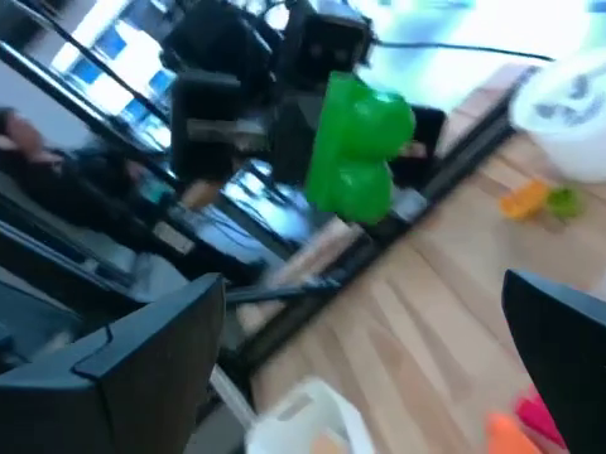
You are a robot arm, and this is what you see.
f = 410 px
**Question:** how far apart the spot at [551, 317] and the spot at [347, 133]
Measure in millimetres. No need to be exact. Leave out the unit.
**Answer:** 127

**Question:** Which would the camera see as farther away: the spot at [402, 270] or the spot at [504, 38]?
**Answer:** spot at [504, 38]

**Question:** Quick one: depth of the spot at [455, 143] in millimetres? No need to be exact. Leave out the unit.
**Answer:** 706

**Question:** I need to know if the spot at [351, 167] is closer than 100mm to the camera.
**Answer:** no

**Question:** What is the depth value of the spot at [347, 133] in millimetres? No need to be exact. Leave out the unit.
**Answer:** 189

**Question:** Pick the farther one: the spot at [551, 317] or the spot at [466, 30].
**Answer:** spot at [466, 30]

